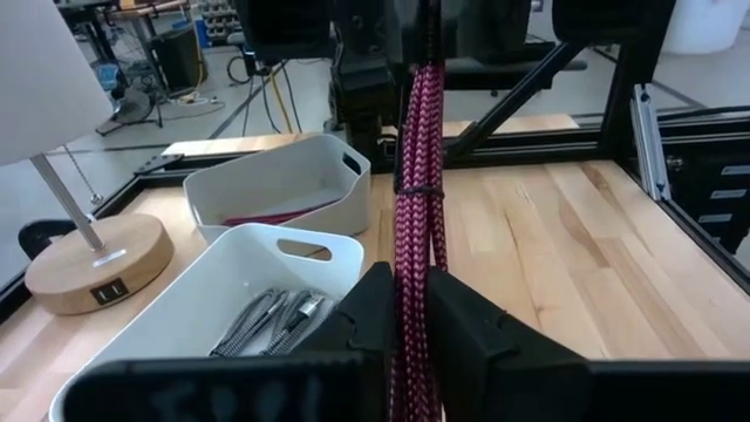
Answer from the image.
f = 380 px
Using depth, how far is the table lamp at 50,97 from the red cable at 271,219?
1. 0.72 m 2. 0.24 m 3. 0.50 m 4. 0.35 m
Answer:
2
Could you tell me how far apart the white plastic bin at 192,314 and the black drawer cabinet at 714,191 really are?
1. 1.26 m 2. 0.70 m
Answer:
2
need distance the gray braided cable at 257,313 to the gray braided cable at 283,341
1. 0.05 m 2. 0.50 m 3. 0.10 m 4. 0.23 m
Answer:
1
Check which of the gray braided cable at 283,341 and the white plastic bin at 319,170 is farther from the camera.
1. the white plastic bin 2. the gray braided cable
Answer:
1
